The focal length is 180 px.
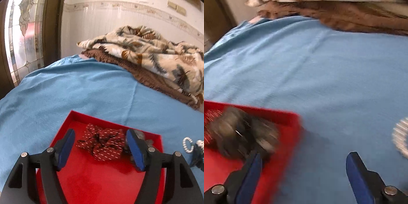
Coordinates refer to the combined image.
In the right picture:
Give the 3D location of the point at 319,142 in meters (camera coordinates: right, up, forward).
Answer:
(0.019, -0.056, 0.243)

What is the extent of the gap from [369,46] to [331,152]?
276 mm

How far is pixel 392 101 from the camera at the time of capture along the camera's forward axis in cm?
25.8

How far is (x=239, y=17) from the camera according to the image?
1072mm

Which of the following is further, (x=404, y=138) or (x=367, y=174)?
(x=404, y=138)

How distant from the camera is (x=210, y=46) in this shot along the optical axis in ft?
3.17

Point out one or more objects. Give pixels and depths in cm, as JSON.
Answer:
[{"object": "grey gauzy scrunchie", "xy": [246, 131], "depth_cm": 22.5}]

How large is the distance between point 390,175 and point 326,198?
0.08 meters

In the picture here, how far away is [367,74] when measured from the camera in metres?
0.32

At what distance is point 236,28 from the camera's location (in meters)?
0.69

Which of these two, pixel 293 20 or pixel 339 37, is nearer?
pixel 339 37

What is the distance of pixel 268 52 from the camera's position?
48.2 cm

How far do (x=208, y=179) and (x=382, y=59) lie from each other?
390 mm

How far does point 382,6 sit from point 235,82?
0.42m

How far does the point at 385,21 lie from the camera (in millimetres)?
398

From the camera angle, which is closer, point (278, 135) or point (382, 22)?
point (278, 135)

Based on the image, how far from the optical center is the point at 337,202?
0.585ft

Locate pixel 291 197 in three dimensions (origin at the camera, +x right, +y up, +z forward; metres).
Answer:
(-0.017, -0.116, 0.195)
